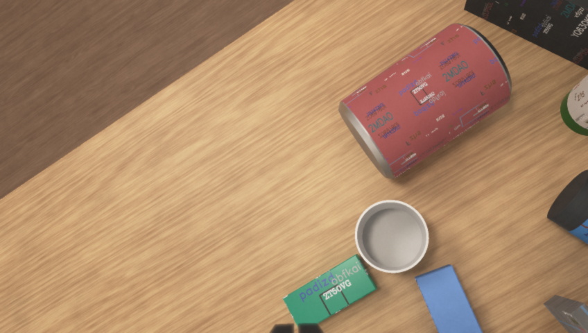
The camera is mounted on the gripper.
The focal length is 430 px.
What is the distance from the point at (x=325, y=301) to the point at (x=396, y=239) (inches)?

3.0 inches

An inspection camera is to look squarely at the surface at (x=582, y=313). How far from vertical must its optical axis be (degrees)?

0°

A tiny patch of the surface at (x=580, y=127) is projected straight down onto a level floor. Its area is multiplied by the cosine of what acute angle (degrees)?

89°

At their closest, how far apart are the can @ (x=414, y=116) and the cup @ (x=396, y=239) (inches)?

0.7 inches

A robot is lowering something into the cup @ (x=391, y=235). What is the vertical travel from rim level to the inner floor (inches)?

1.8 inches

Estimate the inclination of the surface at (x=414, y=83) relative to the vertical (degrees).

81°

